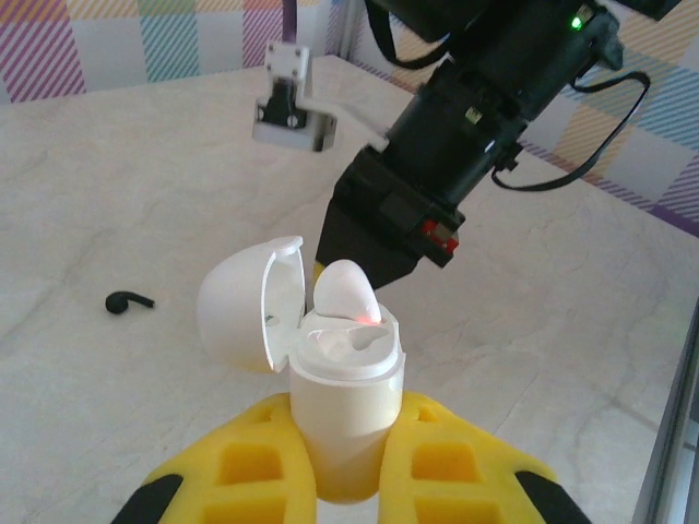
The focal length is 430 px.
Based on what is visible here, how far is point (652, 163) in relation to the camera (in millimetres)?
640

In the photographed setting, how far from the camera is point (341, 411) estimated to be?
6.9 cm

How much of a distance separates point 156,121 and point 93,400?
1.247 feet

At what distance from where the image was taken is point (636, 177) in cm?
66.2

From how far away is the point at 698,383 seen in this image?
36.9 centimetres

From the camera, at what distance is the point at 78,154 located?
1.470ft

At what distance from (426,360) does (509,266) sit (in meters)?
0.170

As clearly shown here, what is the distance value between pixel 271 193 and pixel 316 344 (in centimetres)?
40.3

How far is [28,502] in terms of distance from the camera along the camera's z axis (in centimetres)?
21.9

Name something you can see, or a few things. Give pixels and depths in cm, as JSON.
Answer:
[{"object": "pale marbled tabletop", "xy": [109, 197], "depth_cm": 40.8}]

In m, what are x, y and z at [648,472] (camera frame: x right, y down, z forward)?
(0.216, 0.148, 0.300)

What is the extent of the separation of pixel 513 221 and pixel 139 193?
41.7 centimetres

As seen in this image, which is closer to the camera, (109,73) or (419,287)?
(419,287)

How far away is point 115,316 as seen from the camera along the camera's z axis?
311 mm

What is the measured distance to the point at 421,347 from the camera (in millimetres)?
344

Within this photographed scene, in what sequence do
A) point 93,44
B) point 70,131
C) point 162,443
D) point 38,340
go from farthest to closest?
point 93,44
point 70,131
point 38,340
point 162,443

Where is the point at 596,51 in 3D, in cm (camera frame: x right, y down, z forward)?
(11.7, -9.8, 19.6)

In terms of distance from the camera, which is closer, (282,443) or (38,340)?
(282,443)
